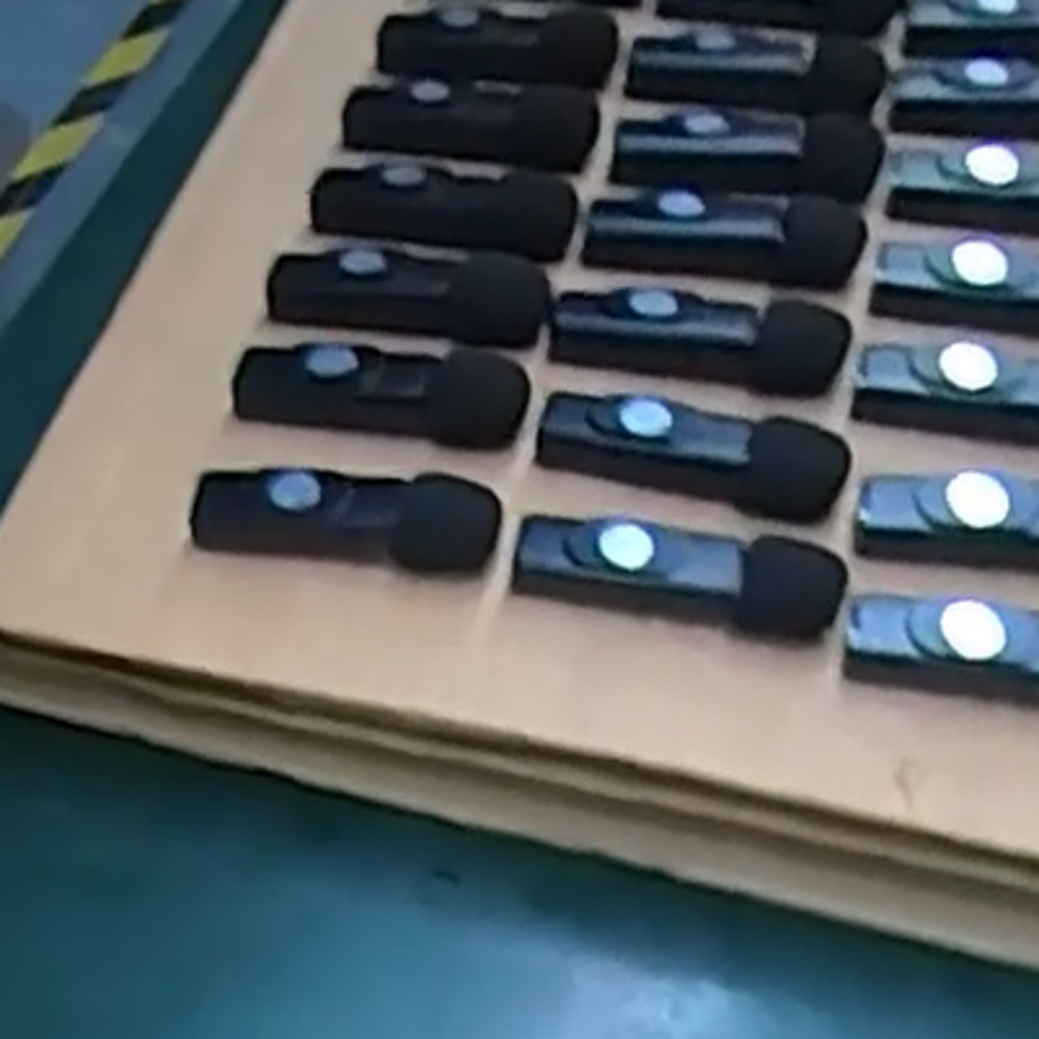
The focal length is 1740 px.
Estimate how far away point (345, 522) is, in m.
0.352
